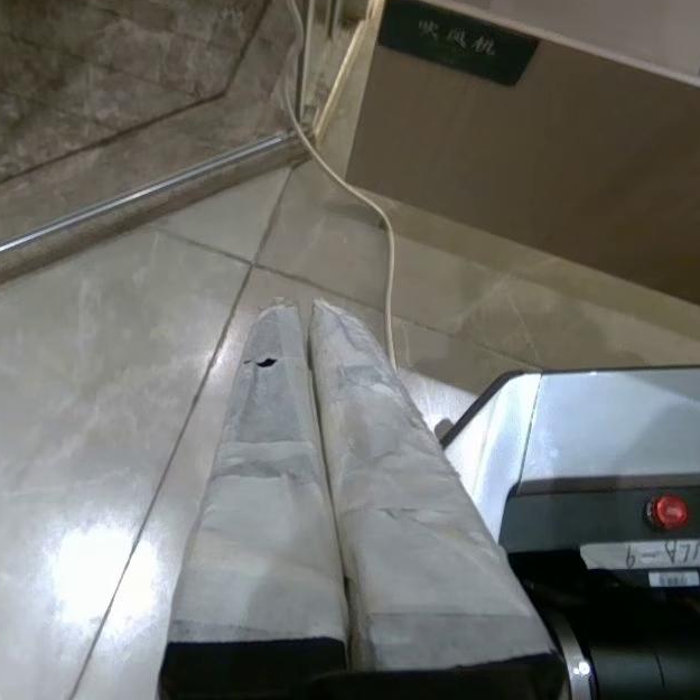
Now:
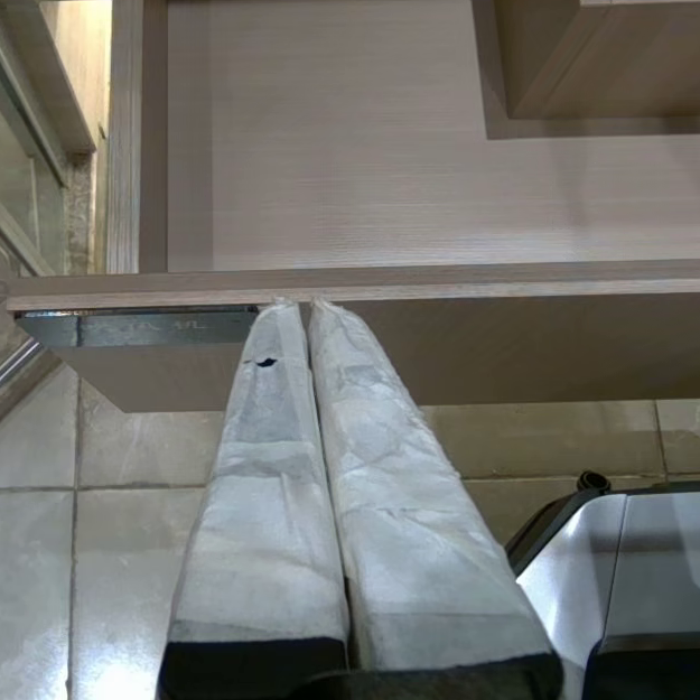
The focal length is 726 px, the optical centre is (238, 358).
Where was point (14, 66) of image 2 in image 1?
out of view
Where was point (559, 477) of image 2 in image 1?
hidden
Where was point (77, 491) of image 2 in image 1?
[253, 266]
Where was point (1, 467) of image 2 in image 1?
[202, 227]
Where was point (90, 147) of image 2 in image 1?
[361, 14]
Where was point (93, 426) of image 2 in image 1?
[282, 224]
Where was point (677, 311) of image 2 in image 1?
out of view
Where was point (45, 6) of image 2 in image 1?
out of view
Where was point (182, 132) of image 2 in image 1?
out of view
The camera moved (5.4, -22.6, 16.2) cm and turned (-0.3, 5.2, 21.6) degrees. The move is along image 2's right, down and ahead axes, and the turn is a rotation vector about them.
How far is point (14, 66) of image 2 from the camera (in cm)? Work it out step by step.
Same point in image 1: out of view, so can't triangulate
Estimated depth ~ 57.9 cm
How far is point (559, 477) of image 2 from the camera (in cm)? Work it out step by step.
Same point in image 1: hidden, so can't triangulate
Estimated depth ~ 70.2 cm
